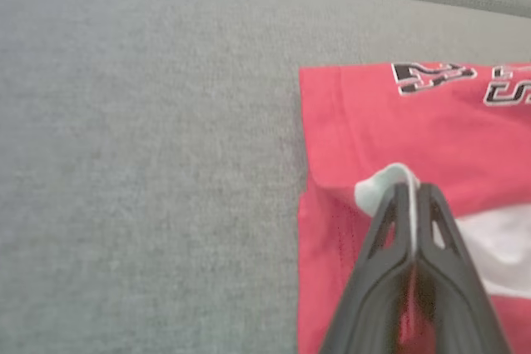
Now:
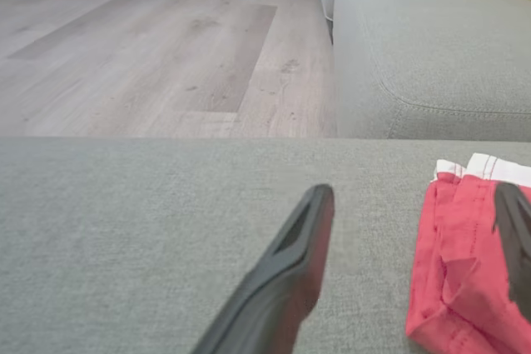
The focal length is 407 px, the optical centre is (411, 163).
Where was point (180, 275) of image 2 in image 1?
[20, 17]
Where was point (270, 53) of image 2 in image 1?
out of view
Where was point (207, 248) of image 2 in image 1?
[51, 5]
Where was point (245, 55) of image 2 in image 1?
out of view
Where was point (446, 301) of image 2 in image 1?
moved
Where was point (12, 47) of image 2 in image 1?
out of view
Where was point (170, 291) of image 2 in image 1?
[8, 26]
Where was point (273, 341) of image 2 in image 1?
on the gripper
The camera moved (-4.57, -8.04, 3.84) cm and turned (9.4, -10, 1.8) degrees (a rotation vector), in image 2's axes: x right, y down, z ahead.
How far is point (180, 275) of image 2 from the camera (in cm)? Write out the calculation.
In image 1: (20, 17)
Lens distortion: too large to triangulate
Depth ≈ 18.1 cm
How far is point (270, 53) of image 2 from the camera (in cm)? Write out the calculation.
In image 1: out of view, so can't triangulate
Depth ≈ 147.4 cm
